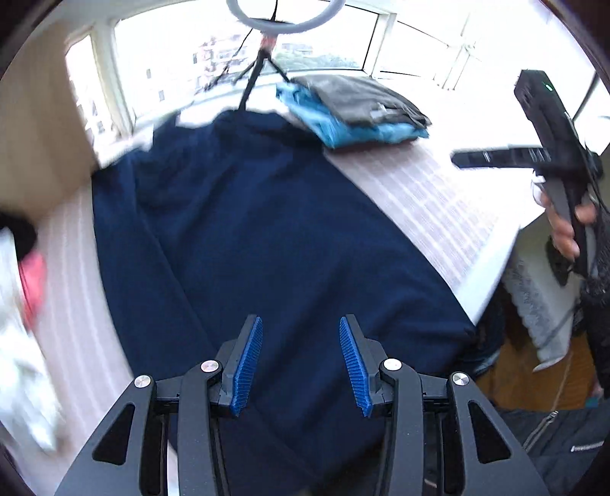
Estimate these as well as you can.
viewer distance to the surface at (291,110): 37 centimeters.
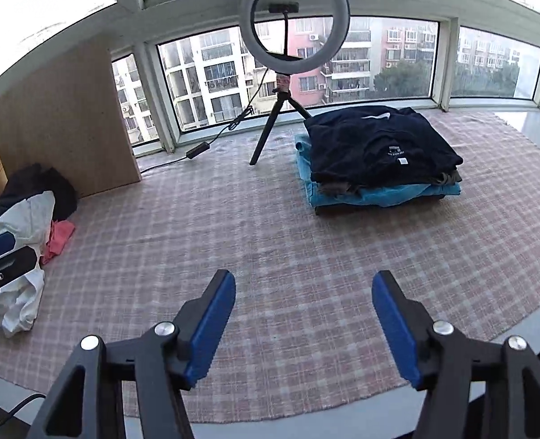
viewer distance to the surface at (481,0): 45 centimeters.
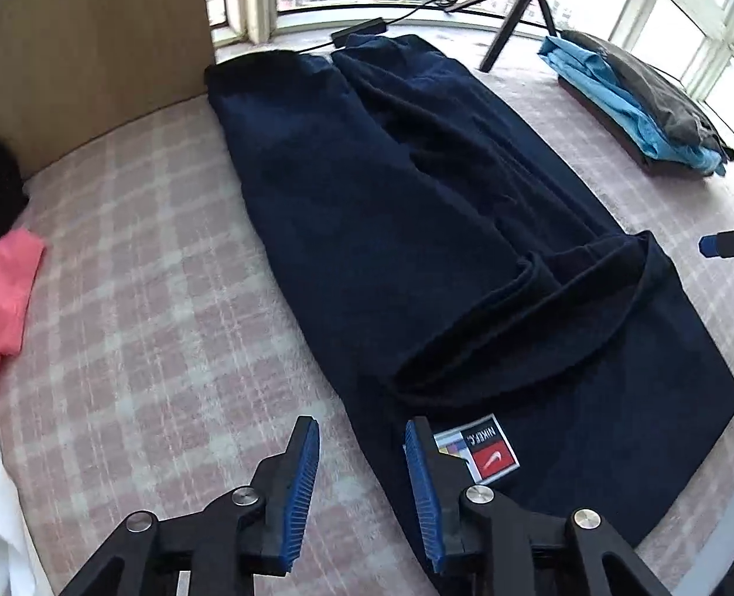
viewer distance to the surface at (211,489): 13 centimeters.
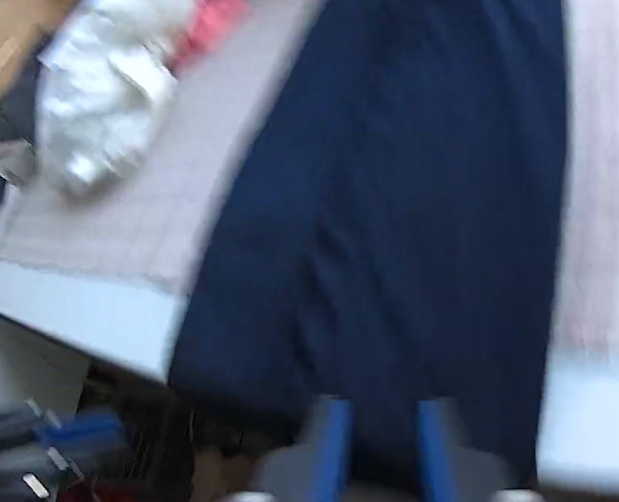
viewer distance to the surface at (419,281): 30 centimeters.
